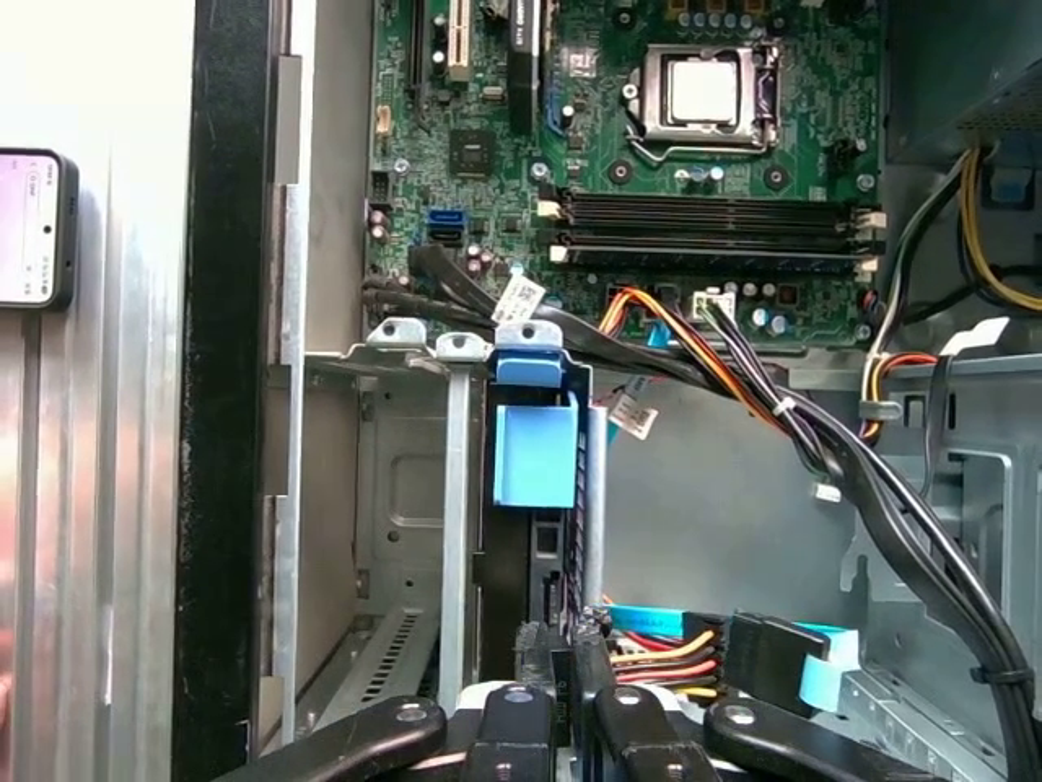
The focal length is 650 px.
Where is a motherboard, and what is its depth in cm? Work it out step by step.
Location: (678, 150)
Edge pixels: (372, 173), (878, 173)
Size in pixels = 878 − 372 = 506 px
Real size ≈ 24.2 cm
Depth = focal length × real size ÷ size in pixels = 650 × 24.2 ÷ 506 = 31.1 cm
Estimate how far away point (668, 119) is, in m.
0.304
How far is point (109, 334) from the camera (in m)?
0.324
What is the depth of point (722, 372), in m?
0.255
